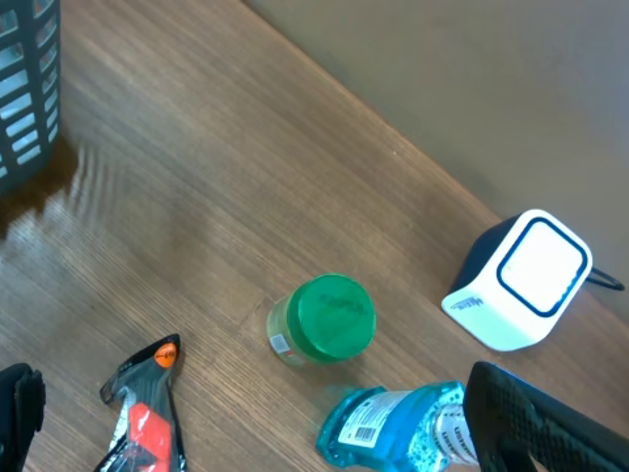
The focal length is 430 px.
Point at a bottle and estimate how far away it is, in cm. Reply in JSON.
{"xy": [391, 432], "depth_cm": 27.9}
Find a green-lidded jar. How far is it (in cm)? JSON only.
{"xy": [321, 320], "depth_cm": 32.1}
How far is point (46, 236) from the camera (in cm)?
37.0
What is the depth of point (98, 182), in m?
0.401
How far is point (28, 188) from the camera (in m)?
0.380
